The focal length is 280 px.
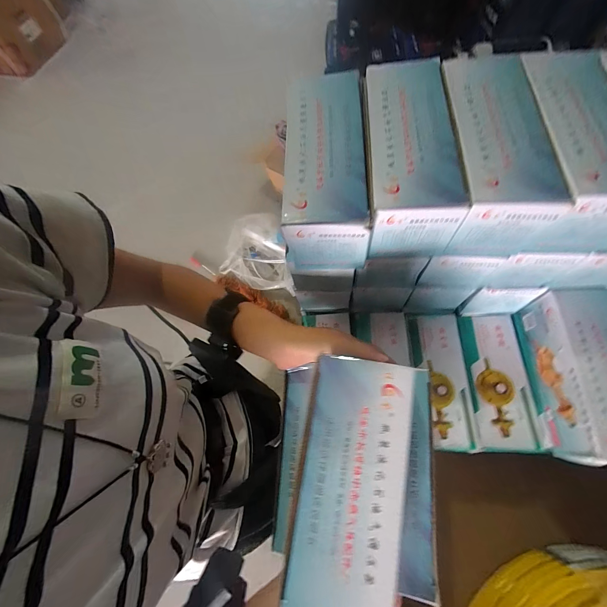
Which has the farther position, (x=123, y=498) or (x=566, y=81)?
(x=566, y=81)

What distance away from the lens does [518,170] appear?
0.230 m

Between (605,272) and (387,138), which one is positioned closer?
(387,138)

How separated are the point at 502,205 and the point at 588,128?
11.2 cm

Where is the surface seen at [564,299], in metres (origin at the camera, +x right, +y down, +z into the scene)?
(0.315, -0.005, 0.340)

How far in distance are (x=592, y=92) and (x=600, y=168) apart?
0.093 meters

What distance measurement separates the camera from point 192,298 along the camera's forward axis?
1.118 feet

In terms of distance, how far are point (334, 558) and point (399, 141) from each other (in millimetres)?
335

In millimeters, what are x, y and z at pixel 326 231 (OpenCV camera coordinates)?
(20, -61, 238)

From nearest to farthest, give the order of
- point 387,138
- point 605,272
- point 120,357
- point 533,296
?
1. point 120,357
2. point 387,138
3. point 605,272
4. point 533,296

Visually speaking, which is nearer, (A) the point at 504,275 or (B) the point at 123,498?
(B) the point at 123,498

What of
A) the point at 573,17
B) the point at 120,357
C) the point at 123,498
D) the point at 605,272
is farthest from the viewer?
the point at 573,17

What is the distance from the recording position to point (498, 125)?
249 millimetres

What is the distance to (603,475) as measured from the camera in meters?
0.450

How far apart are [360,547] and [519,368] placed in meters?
0.324

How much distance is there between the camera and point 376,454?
0.206 meters

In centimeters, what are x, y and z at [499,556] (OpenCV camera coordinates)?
(29.4, 37.9, 42.2)

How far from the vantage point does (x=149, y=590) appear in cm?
19.5

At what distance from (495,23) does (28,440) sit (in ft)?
2.771

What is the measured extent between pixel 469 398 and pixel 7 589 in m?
0.436

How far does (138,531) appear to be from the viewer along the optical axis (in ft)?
0.633

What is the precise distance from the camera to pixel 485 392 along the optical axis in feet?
1.250

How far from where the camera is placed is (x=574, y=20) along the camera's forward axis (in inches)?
19.43
